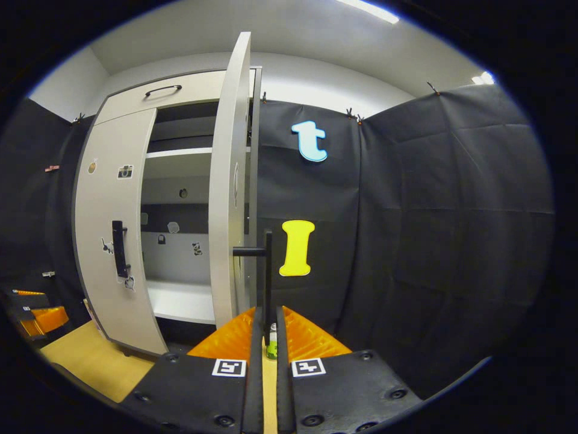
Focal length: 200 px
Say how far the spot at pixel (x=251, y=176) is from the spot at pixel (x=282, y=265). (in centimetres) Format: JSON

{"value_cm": 55.7}

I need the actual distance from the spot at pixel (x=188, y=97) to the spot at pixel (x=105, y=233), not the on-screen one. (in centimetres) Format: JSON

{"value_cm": 43.1}

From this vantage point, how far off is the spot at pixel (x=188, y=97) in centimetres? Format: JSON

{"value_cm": 34.6}

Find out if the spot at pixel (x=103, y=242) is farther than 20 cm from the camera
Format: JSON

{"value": true}

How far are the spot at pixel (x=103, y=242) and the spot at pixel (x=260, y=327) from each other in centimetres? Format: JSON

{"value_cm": 45.2}

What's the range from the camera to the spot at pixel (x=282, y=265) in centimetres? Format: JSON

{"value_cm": 86.1}

